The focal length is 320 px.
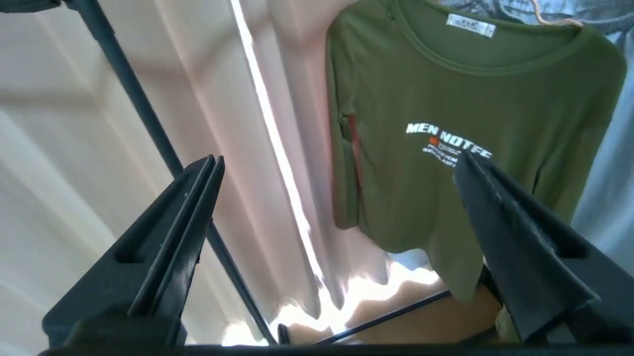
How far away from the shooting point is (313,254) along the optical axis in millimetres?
945

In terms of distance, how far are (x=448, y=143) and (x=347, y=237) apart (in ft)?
1.694

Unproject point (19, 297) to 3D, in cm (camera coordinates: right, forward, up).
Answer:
(-67.4, 74.5, -28.1)

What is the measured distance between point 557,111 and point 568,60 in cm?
6.4

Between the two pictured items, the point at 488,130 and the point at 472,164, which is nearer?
the point at 472,164

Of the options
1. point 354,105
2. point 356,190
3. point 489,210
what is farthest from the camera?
point 356,190

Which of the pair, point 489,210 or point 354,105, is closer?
point 489,210

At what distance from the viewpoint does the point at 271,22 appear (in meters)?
0.518

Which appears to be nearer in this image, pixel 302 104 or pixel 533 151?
pixel 533 151

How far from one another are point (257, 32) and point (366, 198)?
43.4cm

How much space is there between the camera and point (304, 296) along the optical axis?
1077 mm

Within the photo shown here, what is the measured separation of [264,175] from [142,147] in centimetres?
25.5

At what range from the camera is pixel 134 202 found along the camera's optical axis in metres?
0.693

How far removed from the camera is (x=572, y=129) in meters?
0.415

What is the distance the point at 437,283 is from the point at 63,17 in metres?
1.235

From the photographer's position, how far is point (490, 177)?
137mm

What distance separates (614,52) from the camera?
0.355 m

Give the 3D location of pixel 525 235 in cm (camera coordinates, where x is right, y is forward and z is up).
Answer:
(7.4, 11.0, -2.1)

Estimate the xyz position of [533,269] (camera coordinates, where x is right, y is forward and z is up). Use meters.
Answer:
(0.073, 0.106, -0.031)

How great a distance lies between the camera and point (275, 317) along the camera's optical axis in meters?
1.173

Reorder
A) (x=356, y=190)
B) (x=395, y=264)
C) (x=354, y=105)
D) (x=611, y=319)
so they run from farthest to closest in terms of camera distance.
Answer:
(x=395, y=264), (x=356, y=190), (x=354, y=105), (x=611, y=319)

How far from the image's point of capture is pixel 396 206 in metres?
0.702

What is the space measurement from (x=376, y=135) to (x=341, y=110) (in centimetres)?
8.6
